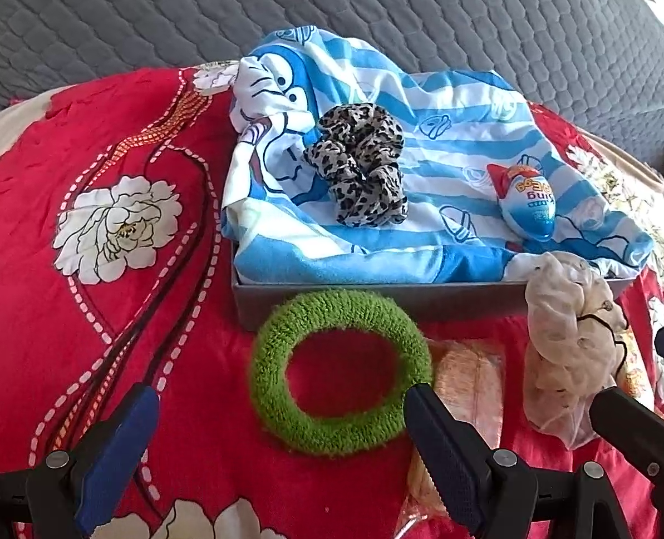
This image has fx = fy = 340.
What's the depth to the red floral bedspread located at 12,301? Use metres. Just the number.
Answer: 0.133
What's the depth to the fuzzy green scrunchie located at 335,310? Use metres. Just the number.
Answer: 0.138
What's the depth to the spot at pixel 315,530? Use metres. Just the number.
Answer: 0.114
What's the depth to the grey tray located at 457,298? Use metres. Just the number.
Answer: 0.171
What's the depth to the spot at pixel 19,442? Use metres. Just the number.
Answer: 0.093
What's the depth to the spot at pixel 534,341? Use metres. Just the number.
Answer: 0.142
